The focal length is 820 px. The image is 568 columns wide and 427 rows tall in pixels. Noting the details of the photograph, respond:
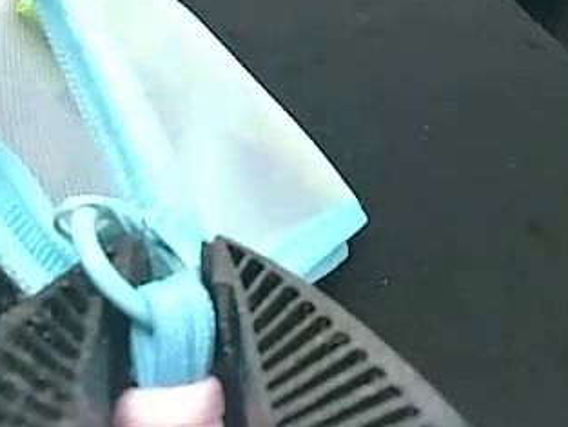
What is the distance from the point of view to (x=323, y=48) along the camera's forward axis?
38.3 centimetres

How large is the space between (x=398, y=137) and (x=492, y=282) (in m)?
0.074

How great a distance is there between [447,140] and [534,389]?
11.5 cm

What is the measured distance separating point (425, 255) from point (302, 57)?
0.349 ft

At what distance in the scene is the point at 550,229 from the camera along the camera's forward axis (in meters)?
0.375

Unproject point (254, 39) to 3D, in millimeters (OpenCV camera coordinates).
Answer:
(-13, -79, 369)

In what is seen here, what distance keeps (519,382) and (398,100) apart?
5.25 inches

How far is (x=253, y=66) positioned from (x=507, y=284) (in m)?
0.140

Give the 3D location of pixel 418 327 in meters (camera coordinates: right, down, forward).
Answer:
(0.050, 0.042, 0.318)

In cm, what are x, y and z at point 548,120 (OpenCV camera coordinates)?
(13.2, -4.7, 41.9)

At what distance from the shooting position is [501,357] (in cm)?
32.7

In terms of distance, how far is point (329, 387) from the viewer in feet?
0.336

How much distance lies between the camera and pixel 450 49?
420mm

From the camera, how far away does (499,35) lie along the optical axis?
443 mm

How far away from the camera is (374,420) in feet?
0.318

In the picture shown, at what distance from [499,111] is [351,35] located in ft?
0.269

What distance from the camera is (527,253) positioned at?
14.25 inches

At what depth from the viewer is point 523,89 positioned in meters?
0.424
